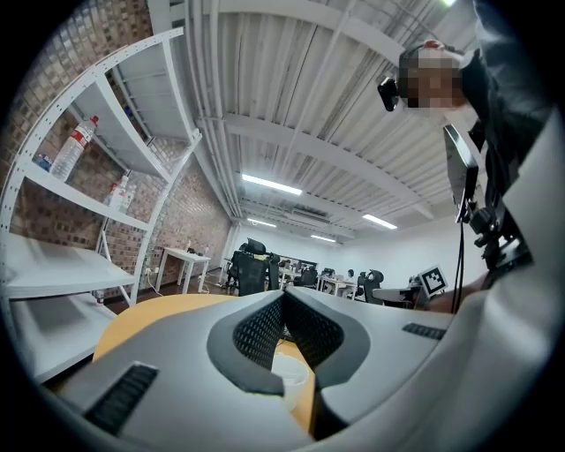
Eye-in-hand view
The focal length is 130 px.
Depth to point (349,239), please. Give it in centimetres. 497.7 centimetres
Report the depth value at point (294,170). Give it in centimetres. 264.7 centimetres
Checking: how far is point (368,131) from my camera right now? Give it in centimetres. 141.9 centimetres
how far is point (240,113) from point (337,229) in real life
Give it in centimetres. 436.0 centimetres
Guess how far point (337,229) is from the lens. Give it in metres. 4.590 metres
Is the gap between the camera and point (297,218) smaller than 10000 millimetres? Yes
